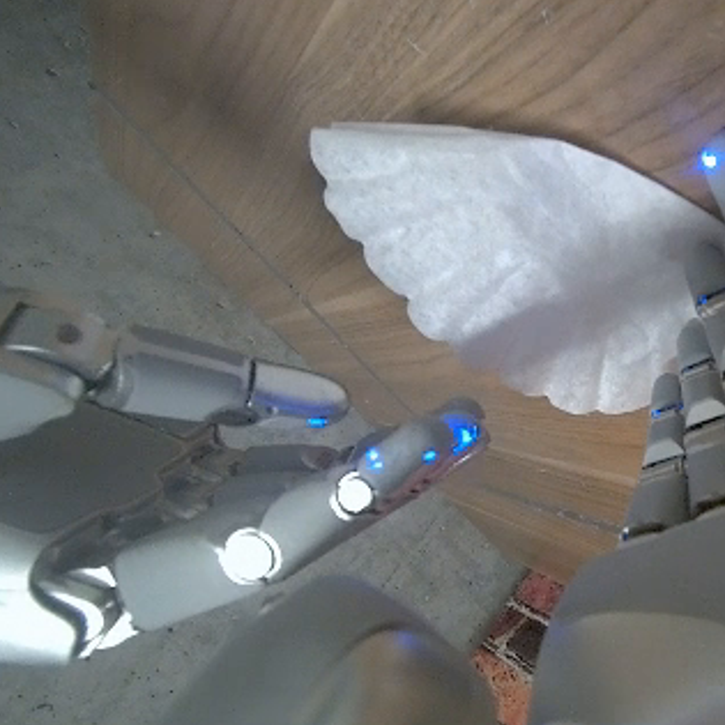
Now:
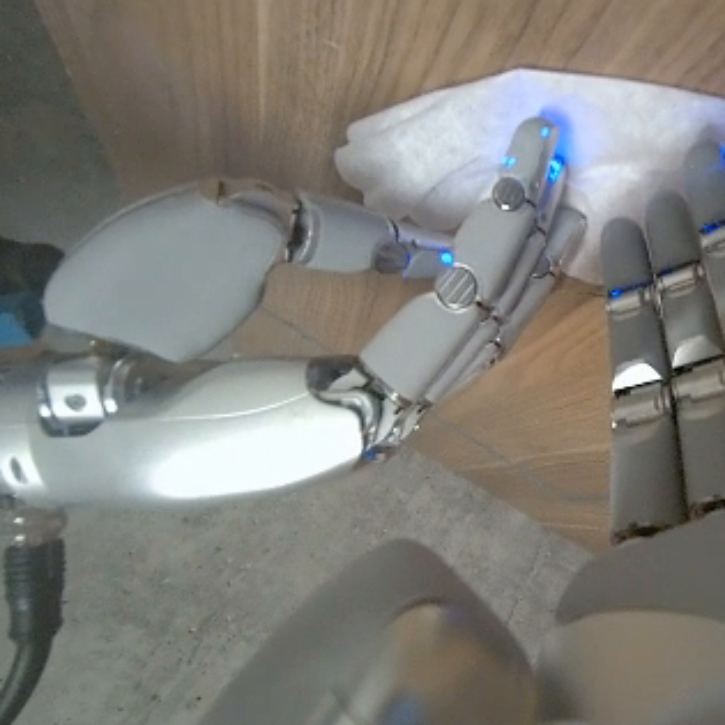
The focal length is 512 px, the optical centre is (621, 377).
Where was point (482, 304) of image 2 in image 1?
moved
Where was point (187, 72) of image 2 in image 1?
out of view
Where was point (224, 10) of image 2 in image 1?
out of view
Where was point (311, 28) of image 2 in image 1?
[399, 23]
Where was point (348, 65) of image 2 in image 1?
[424, 70]
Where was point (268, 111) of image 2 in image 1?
[312, 59]
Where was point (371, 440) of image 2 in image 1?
moved
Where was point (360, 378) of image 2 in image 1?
moved
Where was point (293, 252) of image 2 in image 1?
moved
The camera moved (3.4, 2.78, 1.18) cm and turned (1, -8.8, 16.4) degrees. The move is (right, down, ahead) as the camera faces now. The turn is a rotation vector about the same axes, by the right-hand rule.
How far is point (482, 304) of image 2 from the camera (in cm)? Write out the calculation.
In image 1: it moved, so can't triangulate
Depth: about 18.5 cm
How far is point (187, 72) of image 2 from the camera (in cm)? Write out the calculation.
In image 1: out of view, so can't triangulate
Depth: about 24.4 cm
